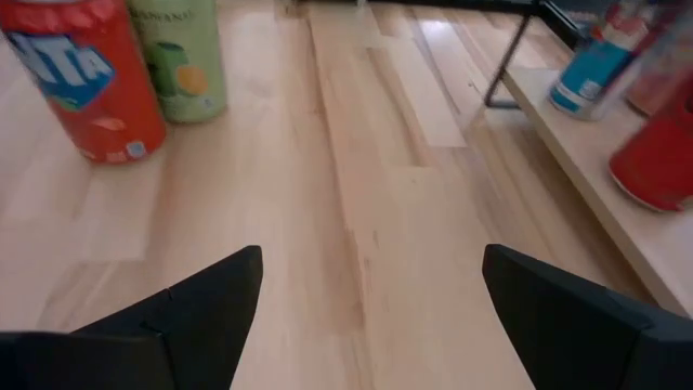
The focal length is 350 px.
please estimate depth for the surface at x=175, y=220
(in cm)
Answer:
24.9 centimetres.
please estimate depth for the surface at x=275, y=298
(in cm)
Answer:
22.4 centimetres.
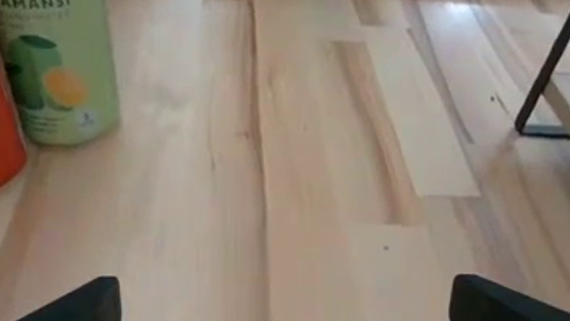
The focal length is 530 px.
please estimate depth for the surface at x=327, y=232
(in cm)
Answer:
29.6 centimetres.
please estimate depth for the surface at x=515, y=177
(in cm)
Answer:
35.2 centimetres.
